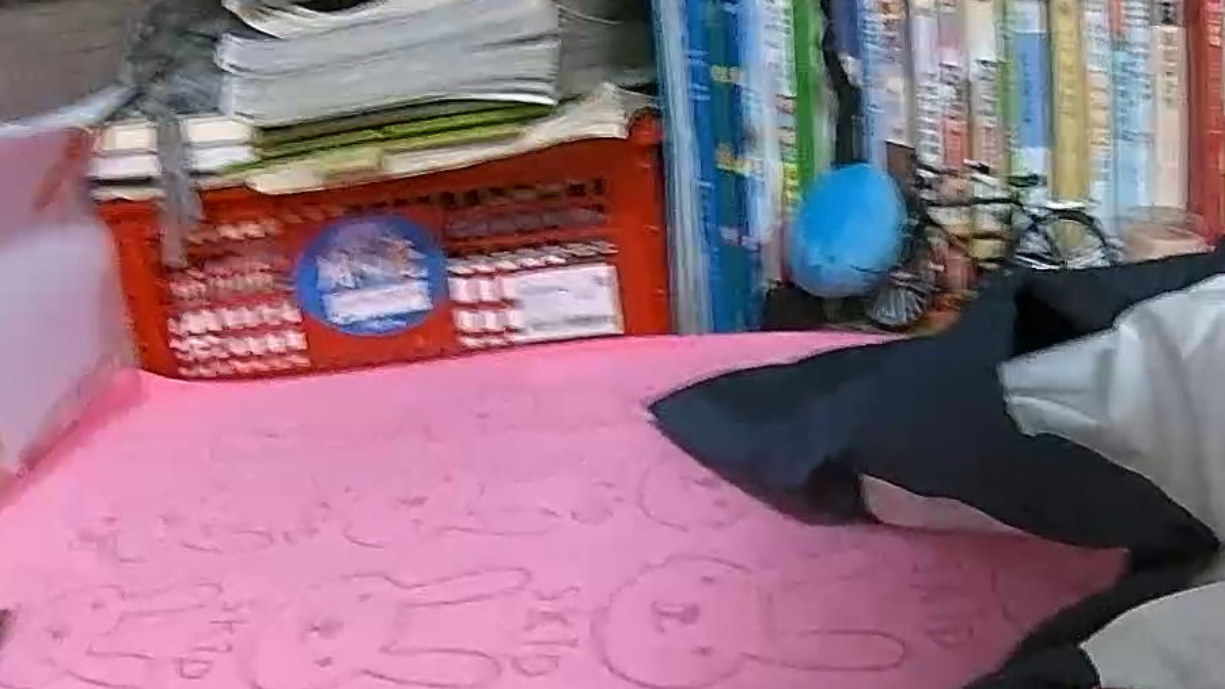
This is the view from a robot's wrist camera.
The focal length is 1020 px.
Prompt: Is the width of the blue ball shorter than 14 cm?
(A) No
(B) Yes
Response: (B) Yes

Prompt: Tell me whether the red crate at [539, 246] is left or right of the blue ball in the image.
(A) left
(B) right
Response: (A) left

